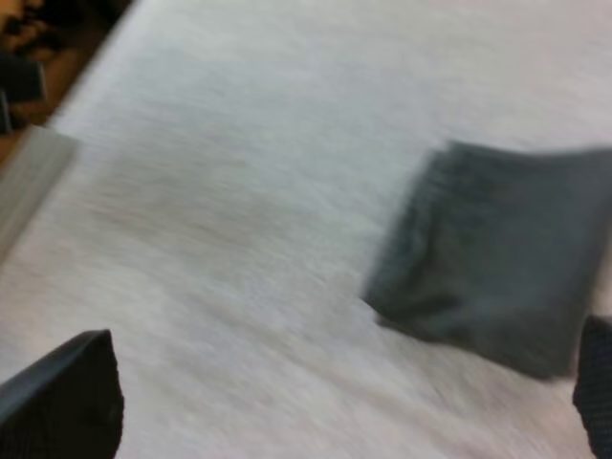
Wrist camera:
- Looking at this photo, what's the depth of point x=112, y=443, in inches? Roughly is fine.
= 4
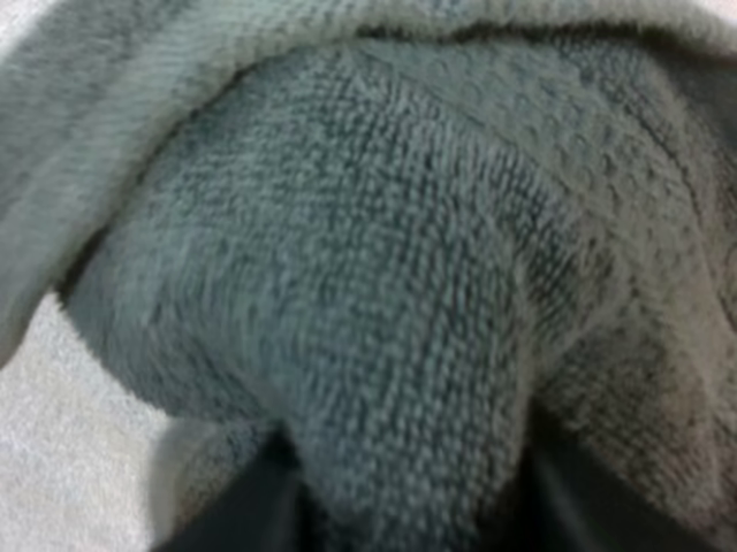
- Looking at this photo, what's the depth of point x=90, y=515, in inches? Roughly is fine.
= 15
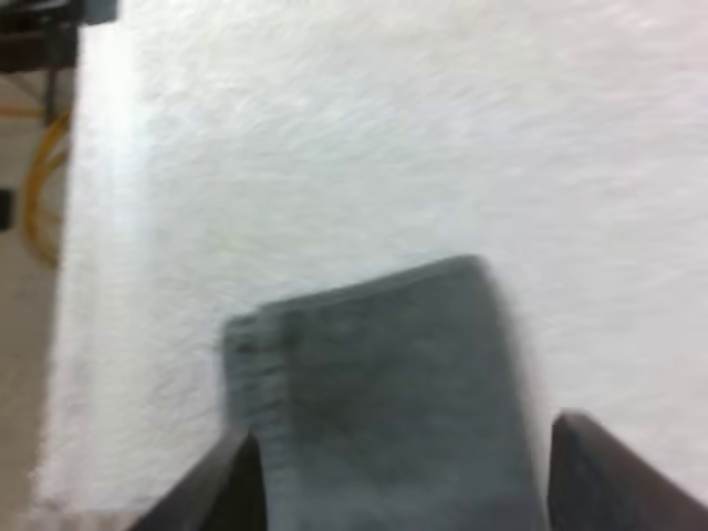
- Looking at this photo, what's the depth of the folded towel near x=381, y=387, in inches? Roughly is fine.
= 12
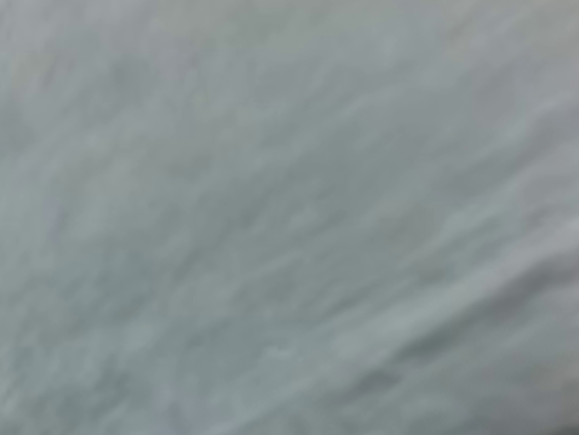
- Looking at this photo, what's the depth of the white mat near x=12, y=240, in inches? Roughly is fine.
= 14
